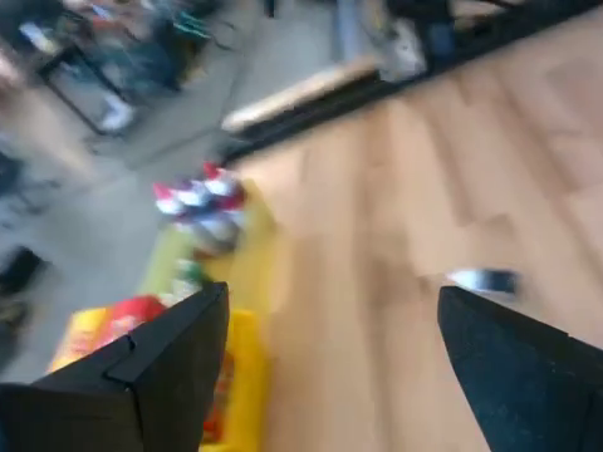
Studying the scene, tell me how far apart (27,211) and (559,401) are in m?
4.899

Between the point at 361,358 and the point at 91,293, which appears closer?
the point at 361,358

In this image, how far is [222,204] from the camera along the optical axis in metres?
0.463

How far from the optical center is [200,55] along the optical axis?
4.704 m

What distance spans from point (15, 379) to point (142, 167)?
177.9cm

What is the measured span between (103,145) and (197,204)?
173.72 inches

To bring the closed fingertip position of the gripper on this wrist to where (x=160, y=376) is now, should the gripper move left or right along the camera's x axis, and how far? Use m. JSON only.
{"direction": "left", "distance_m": 0.032}

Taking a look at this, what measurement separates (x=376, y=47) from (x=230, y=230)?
1.246ft

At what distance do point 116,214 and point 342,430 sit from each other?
119.20 inches

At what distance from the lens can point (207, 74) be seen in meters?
4.167

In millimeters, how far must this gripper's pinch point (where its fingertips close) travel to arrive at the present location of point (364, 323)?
254

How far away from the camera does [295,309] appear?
40.1 cm

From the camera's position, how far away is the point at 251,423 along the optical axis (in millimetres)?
312

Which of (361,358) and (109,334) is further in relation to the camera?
(361,358)

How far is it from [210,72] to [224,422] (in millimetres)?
4316

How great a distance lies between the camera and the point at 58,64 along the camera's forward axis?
3.539 meters

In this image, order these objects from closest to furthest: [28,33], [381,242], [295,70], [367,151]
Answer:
[381,242] < [367,151] < [295,70] < [28,33]

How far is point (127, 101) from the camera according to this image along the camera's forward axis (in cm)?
427.9

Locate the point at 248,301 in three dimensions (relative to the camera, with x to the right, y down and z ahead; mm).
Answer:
(-51, 72, 384)

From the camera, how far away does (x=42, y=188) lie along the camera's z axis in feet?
14.015

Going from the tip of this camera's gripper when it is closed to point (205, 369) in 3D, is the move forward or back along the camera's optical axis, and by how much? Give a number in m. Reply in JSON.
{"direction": "back", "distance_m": 0.023}

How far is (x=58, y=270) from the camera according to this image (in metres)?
2.812

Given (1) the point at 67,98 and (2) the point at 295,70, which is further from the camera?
(1) the point at 67,98

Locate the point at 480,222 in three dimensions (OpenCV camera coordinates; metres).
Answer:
(0.159, -0.003, 0.363)

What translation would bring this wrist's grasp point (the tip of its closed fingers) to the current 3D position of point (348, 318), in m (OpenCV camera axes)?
(0.033, 0.063, 0.255)

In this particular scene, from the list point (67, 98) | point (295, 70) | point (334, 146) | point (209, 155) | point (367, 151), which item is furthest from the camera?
point (67, 98)

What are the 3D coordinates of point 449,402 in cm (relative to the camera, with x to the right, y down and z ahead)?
(10.1, 12.1, 27.7)
